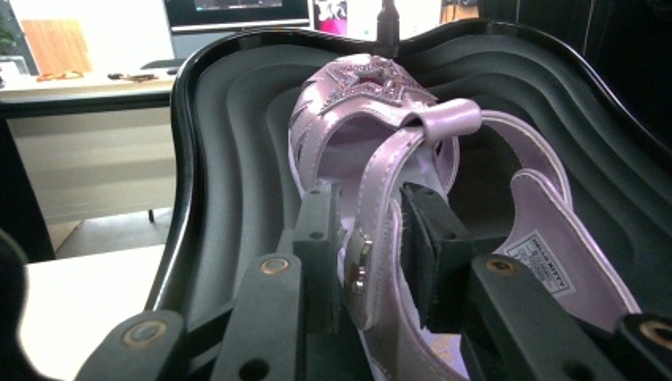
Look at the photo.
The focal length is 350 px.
Operator: Do you think the spot at (113, 143) or the spot at (435, 256) is closer to the camera? Reply in plain English.
Robot: It looks like the spot at (435, 256) is nearer.
Operator: i need the depth for the spot at (438, 80)
Roughly is fine. Reply in plain English.
Robot: About 240 millimeters from the camera.
Operator: the camera and the spot at (289, 37) less than 370 millimeters apart?
Robot: yes
Operator: Range to the spot at (105, 280)? Roughly is fine. Reply in plain English.
Robot: The depth is 349 millimeters.
Operator: I want to know how far the spot at (65, 261) is from the camera. Roughly is fine. Reply in plain English.
Robot: That's 382 millimeters.
Operator: More than 900 millimeters between the camera and the spot at (129, 253)?
Robot: no
